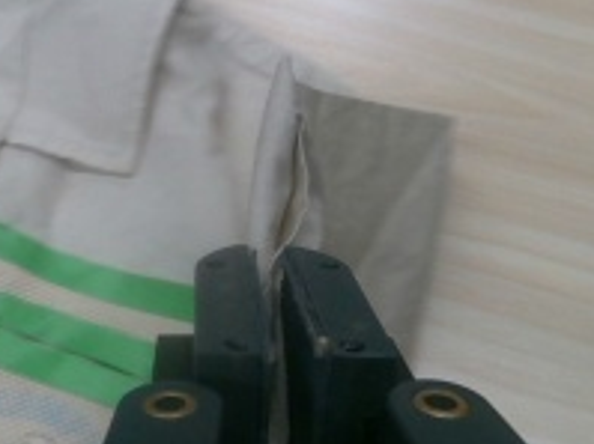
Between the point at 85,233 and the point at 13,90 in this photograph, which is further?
the point at 13,90

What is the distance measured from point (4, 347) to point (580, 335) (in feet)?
0.521

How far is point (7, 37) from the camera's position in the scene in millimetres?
222

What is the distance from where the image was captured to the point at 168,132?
20.8 cm

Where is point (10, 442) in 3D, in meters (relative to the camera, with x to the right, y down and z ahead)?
(-0.074, 0.058, 0.158)

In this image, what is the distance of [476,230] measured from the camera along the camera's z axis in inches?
7.91

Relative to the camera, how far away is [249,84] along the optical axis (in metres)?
0.220

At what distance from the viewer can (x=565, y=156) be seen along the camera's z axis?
0.217m

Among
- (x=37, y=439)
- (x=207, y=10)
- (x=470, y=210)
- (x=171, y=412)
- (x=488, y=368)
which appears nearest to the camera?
(x=171, y=412)

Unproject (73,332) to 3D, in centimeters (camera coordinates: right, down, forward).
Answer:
(-6.2, 3.1, 17.3)

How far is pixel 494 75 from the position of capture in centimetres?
23.0

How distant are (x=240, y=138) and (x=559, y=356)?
0.112m

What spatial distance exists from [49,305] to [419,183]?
112mm

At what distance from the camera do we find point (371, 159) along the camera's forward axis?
0.188 meters

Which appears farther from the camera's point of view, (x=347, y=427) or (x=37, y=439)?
(x=37, y=439)

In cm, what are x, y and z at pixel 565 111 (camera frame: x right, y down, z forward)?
(8.5, -3.5, 22.5)

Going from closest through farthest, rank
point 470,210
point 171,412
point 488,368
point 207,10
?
point 171,412
point 488,368
point 470,210
point 207,10

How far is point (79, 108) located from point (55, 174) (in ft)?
0.078

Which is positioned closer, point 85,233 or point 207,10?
point 85,233

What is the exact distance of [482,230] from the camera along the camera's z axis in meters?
0.201

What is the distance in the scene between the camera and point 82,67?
8.11 inches

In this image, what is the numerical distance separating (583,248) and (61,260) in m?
0.153

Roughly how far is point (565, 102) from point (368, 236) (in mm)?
91
